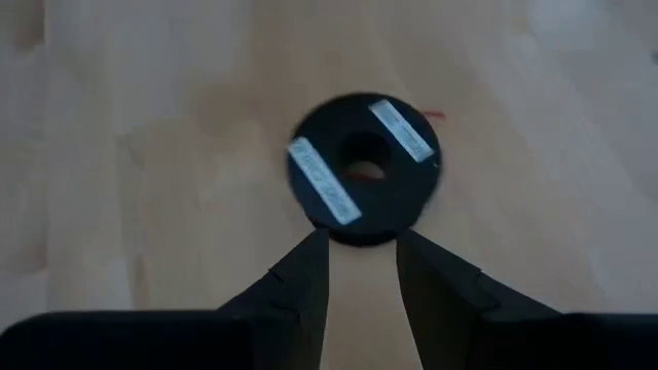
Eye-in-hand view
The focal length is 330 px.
(1) Work out which of the spot at pixel <608, 251> and the spot at pixel <106, 34> is closer to the camera.
Solution: the spot at pixel <608, 251>
(2) Please estimate how far the spot at pixel <462, 59> lies from the spot at pixel <585, 221>. In cm, please. A rough figure will do. Don't use digits.
Solution: eleven centimetres
(3) Depth of the spot at pixel <482, 23> from the viewer? In cm, please. A rough figure will do. Don't use digits.
Solution: twenty centimetres
(4) Which object lies further away from the lens, the spot at pixel <585, 221> or the spot at pixel <462, 59>?
Solution: the spot at pixel <462, 59>
(5) What distance separates the spot at pixel <123, 204> from the camera? In cm, please. A rough figure will do. Don't use digits.
Solution: eighteen centimetres
